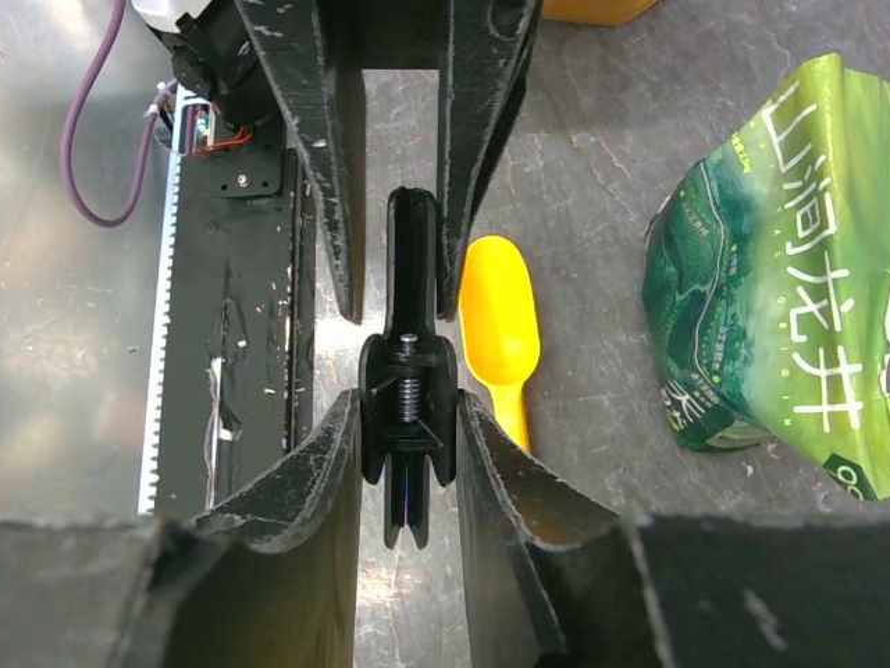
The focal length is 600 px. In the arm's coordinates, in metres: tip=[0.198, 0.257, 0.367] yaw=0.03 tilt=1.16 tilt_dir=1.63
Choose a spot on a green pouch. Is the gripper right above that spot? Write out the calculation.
Green pouch: at (791, 233)
Where the gripper would land: (410, 406)
Offset right in the image ≈ 0.203 m
Offset up in the image ≈ 0.122 m
Image right, in the arm's axes = (cos(yaw), sin(yaw)) = (cos(0.03), sin(0.03)) = (1.000, 0.030)
Image up, in the arm's axes = (-sin(yaw), cos(yaw)) = (-0.030, 1.000)
Move = offset right × image right + offset up × image up = 0.203 × (1.000, 0.030) + 0.122 × (-0.030, 1.000) = (0.199, 0.128) m
New position = tip + move = (0.198, 0.257) + (0.199, 0.128) = (0.397, 0.385) m
Distance to move = √(0.199² + 0.128²) = 0.237 m
Lined up (within 0.02 m)? 0.237 ≥ 0.02, so no
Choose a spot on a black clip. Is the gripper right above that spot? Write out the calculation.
Black clip: at (406, 358)
Where the gripper would land: (410, 406)
Offset right in the image ≈ 0.000 m
Offset up in the image ≈ 0.010 m
Image right, in the arm's axes = (cos(yaw), sin(yaw)) = (cos(0.03), sin(0.03)) = (1.000, 0.030)
Image up, in the arm's axes = (-sin(yaw), cos(yaw)) = (-0.030, 1.000)
Move = offset right × image right + offset up × image up = 0.000 × (1.000, 0.030) + 0.010 × (-0.030, 1.000) = (0.000, 0.010) m
New position = tip + move = (0.198, 0.257) + (0.000, 0.010) = (0.198, 0.267) m
Distance to move = √(0.000² + 0.010²) = 0.010 m
Lined up (within 0.02 m)? 0.010 < 0.02, so yes
